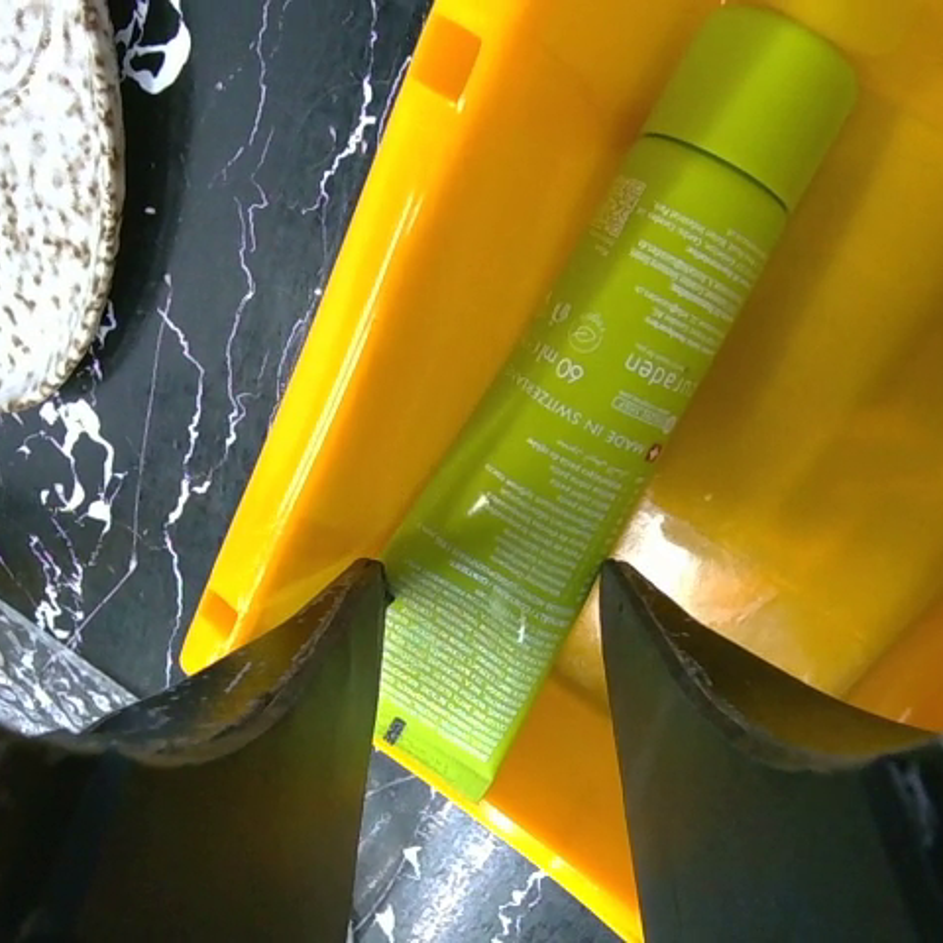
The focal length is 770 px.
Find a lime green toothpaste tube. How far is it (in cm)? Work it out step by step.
Location: (503, 541)
Opposite edges: (517, 349), (671, 431)
Size in pixels = sqrt((671 - 517)^2 + (431 - 349)^2) = 174 px
Physical size ≈ 3.1 cm
Depth = focal length * physical size / size in pixels = 770 * 3.1 / 174 = 13.7 cm
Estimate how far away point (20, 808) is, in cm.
4.1
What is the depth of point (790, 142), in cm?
12.5
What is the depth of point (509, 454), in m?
0.137
